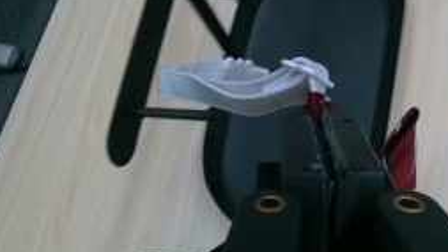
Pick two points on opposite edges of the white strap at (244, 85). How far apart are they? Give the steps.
Physical size: about 2.3 cm
Edge pixels: (244, 60), (245, 113)
Size in the image = sqrt((245 - 244)^2 + (113 - 60)^2) = 53 px
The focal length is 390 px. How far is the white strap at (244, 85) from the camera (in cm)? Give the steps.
Distance = focal length * physical size / size in the image = 390 * 2.3 / 53 = 16.9 cm
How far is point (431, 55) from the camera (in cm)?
35.4
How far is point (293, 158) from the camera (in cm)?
8.7
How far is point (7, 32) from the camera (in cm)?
139.7
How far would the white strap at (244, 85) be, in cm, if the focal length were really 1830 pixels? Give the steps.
Distance = focal length * physical size / size in the image = 1830 * 2.3 / 53 = 79.4 cm
